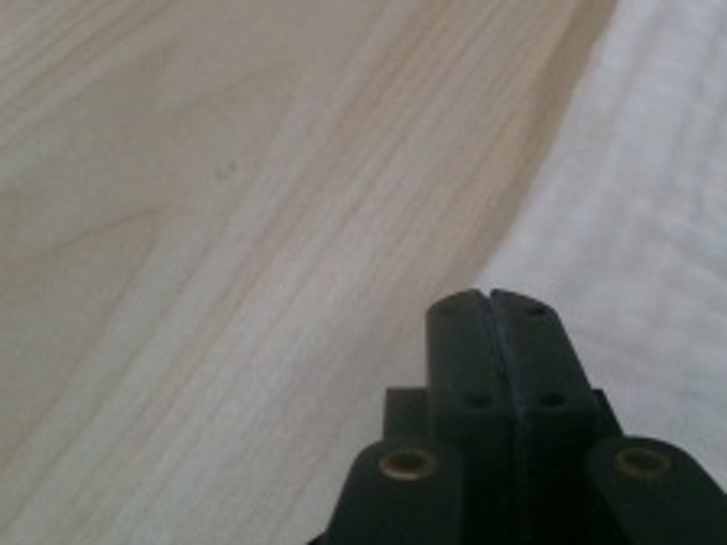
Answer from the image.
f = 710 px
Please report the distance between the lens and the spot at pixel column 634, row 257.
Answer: 13.0cm
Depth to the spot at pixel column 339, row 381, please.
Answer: 11.5cm
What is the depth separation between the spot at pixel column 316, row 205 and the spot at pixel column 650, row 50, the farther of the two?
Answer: 2.4cm
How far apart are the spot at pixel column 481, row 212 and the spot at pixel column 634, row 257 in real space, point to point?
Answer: 3.0cm
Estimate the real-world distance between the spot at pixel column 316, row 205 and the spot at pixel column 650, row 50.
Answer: 8.5cm
